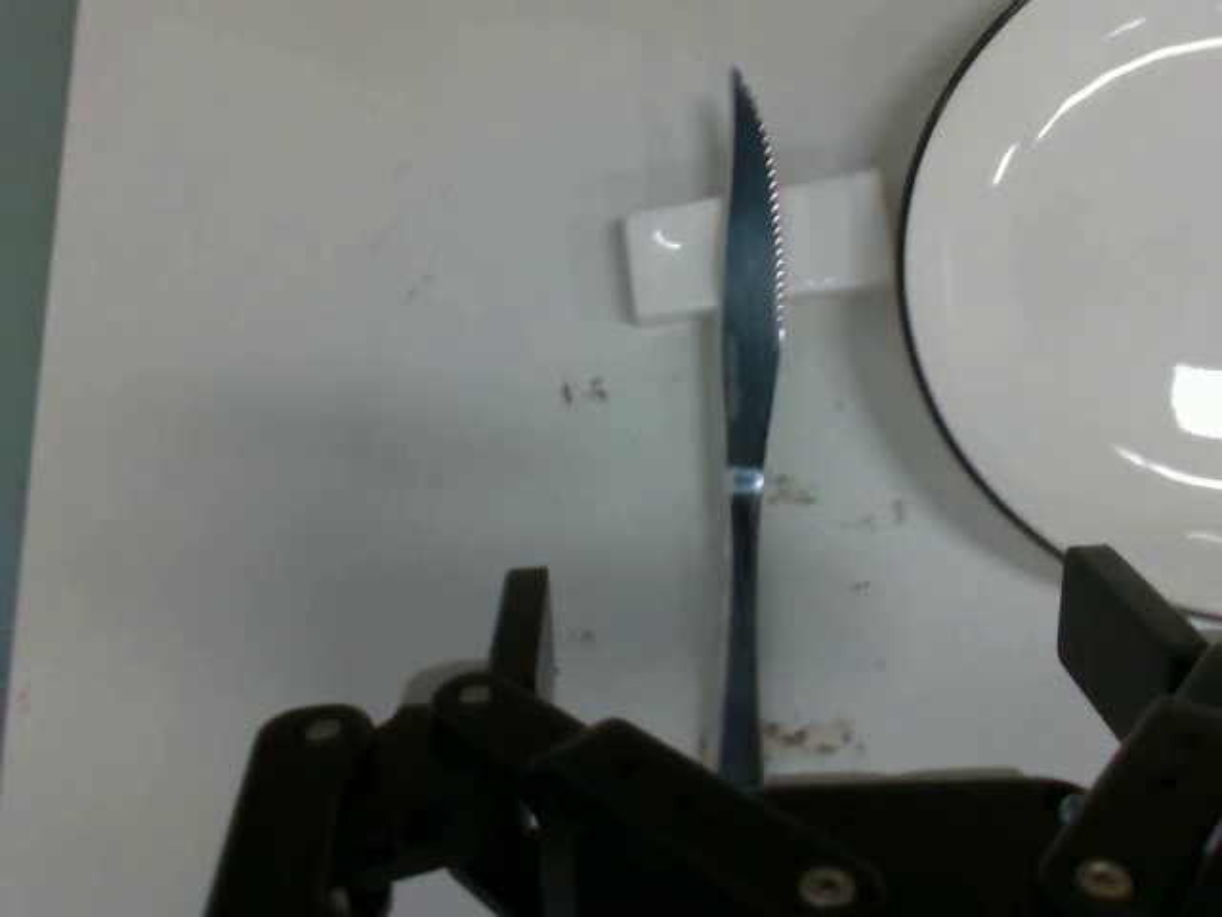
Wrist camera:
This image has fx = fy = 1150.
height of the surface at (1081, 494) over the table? about 2 cm
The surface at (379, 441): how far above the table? about 0 cm
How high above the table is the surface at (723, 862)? about 24 cm
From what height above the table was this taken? about 34 cm
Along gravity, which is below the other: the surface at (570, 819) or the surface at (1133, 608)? the surface at (1133, 608)
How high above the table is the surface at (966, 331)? about 2 cm
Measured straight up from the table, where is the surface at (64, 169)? about 0 cm
